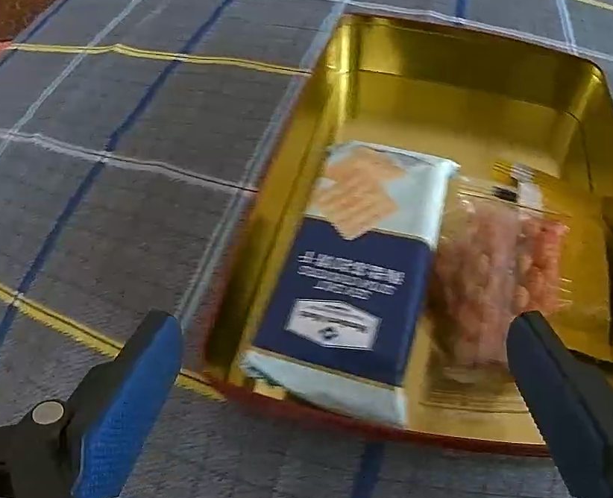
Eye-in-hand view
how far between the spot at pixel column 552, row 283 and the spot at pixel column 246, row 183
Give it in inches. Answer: around 6.7 inches
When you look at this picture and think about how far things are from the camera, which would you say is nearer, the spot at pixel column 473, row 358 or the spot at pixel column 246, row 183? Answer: the spot at pixel column 473, row 358
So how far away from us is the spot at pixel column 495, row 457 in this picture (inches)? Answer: around 6.9 inches
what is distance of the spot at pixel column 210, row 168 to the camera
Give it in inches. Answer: around 10.5 inches
